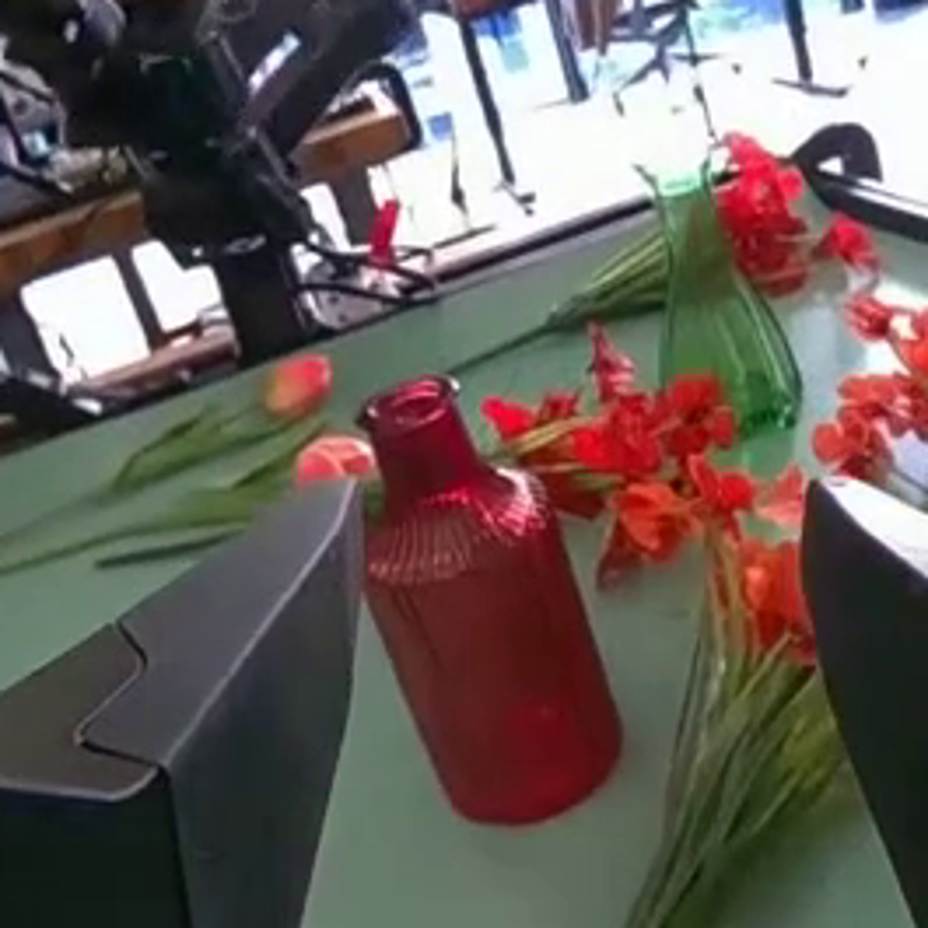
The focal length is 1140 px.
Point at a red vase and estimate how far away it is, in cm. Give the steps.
Location: (474, 586)
Edge pixels: (408, 382), (541, 818)
Size in pixels = √((541 − 408)² + (818 − 382)²) = 456 px
Actual size ≈ 12.7 cm
Depth = focal length × actual size ÷ size in pixels = 1140 × 12.7 ÷ 456 = 31.8 cm
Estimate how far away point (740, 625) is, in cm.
32.8
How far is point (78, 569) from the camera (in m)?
0.55
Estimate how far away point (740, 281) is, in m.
0.50
